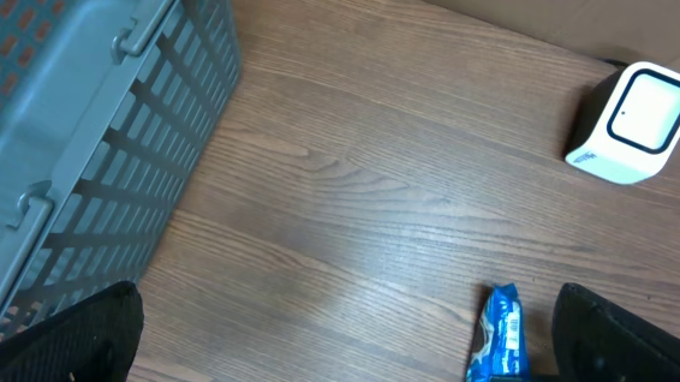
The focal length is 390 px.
how far forward must the claw go to be level with the blue Oreo snack packet at (499, 357)
Measure in centimetres. Tell me briefly.
Approx. 21.6 cm.
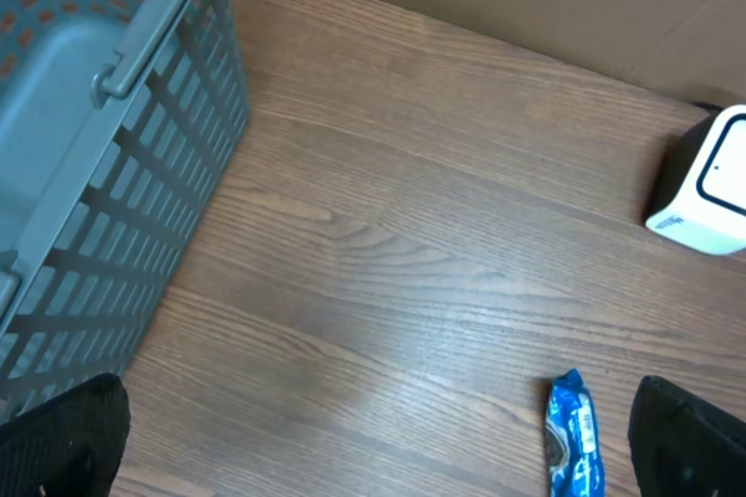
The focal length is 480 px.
how far forward must the claw go to be level with the blue Oreo snack packet at (573, 458)
Measure in centimetres. Tell me briefly.
Approx. 22.4 cm.
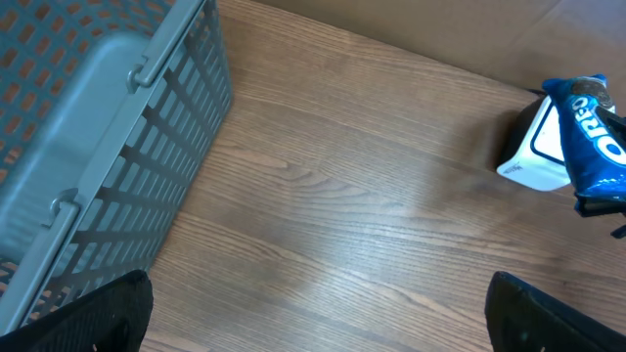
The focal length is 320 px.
how far forward must the claw go to be level with the blue Oreo snack packet at (594, 155)
Measure in centimetres. Tell me briefly.
Approx. 19.2 cm.
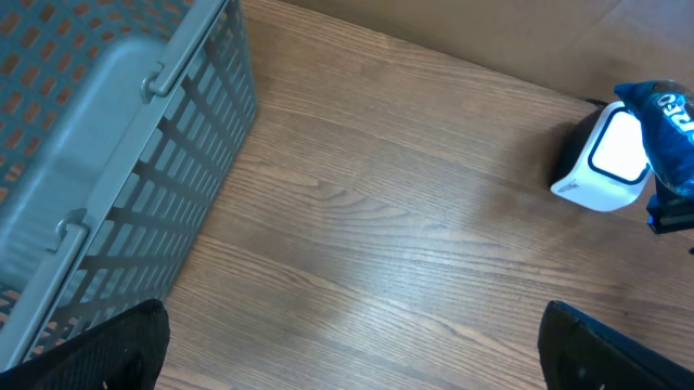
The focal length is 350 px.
how far forward must the claw go to be level with the blue Oreo snack packet at (658, 99)
Measure in centimetres. Tell me briefly.
Approx. 25.0 cm.
